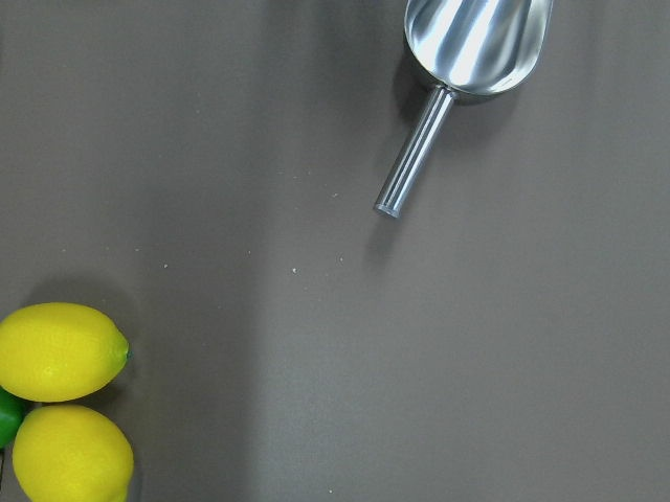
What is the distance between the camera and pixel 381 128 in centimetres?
36.9

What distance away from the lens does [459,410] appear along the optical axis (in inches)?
14.92

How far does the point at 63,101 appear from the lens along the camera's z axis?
0.363 m

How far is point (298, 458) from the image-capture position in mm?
378

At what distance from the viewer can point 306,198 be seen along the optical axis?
1.213ft

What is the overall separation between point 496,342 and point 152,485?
0.954 ft

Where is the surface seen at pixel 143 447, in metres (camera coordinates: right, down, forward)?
(-0.149, 0.153, 0.375)

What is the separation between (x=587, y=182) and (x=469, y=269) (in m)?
0.113

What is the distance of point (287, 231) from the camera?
370 mm

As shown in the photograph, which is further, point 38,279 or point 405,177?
point 38,279

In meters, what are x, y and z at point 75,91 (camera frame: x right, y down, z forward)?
(-0.196, -0.119, 0.363)

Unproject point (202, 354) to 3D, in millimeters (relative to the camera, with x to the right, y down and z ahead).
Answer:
(-103, 81, 373)

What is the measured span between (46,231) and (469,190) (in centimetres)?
32.4

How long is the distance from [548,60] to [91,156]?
354 mm

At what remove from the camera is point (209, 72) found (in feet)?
1.195

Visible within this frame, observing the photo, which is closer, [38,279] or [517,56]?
[517,56]

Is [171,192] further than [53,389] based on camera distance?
Yes

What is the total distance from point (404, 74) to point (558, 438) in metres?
0.308

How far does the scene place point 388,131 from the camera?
369 millimetres

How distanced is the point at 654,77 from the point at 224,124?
1.088 ft

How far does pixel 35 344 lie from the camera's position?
313 mm
